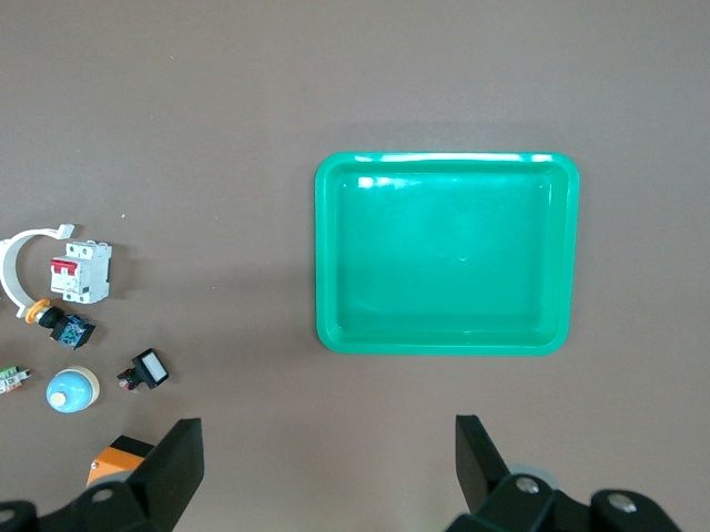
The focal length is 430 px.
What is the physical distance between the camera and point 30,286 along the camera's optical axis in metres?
0.608

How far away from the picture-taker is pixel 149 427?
2.077 ft

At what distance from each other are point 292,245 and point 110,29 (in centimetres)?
36.5

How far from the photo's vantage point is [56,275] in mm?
535

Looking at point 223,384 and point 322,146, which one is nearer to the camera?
point 322,146

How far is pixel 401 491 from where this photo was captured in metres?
0.631

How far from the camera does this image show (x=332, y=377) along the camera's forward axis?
610 mm

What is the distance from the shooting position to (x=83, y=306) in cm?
60.9

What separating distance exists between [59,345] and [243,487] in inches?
13.45

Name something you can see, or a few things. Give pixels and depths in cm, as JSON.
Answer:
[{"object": "green tray", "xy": [447, 261], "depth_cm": 57.9}]

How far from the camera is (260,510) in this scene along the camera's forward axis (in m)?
0.646

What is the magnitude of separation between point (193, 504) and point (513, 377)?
0.515 m

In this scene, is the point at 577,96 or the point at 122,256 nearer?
the point at 577,96

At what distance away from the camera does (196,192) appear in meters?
0.579

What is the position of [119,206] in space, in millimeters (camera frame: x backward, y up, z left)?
(-586, 84, 328)

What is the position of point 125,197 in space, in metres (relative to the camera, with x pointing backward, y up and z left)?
(-0.584, 0.096, 0.317)

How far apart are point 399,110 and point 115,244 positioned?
42.9 cm

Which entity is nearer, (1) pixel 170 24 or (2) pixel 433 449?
(1) pixel 170 24
